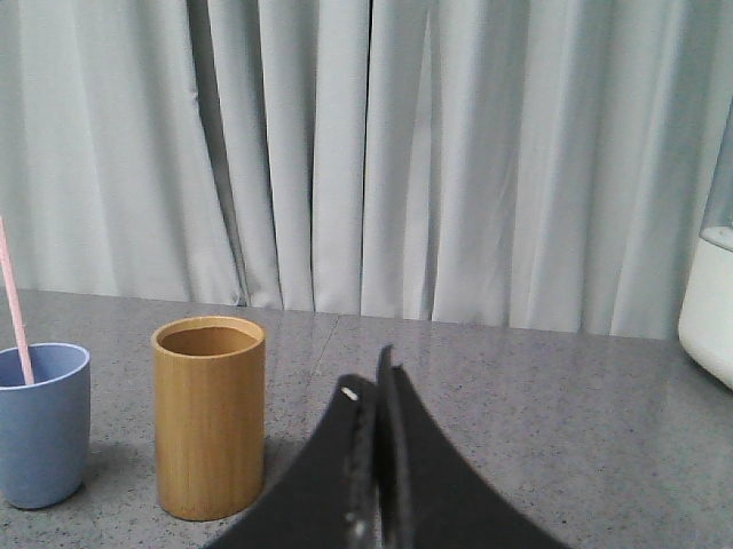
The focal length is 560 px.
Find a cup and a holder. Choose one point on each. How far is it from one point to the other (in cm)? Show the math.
Cup: pixel (40, 424), depth ≈ 39.7 cm
Holder: pixel (209, 415), depth ≈ 39.5 cm
Offset in the image plane ≈ 11.7 cm
Depth offset = 39.7 - 39.5 = 0.2 cm
Distance = √(offset in the image plane² + depth offset²) = √(11.7² + 0.2²) = 11.7 cm
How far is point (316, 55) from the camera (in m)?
0.788
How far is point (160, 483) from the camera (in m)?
0.423
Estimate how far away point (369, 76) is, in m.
0.767
